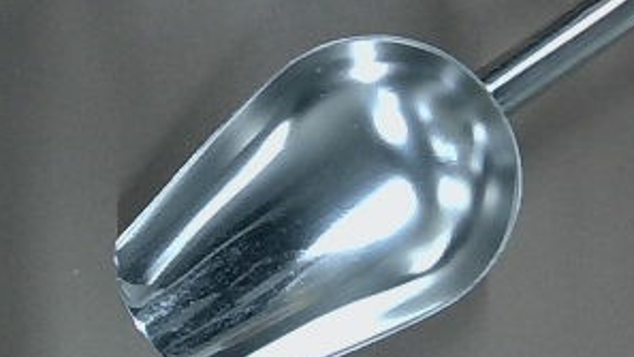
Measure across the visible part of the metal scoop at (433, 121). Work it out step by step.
Real span ≈ 8.3 cm
Opposite edges: (396, 37), (495, 260)
Apparent span = √((495 - 396)² + (260 - 37)²) = 244 px
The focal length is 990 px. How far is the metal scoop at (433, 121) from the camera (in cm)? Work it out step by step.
Distance = focal length × real span / apparent span = 990 × 8.3 / 244 = 33.7 cm
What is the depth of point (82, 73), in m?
0.37
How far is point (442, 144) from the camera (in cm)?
34.6
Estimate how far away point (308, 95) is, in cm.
34.6
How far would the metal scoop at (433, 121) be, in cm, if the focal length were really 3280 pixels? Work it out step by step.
Distance = focal length × real span / apparent span = 3280 × 8.3 / 244 = 111.6 cm
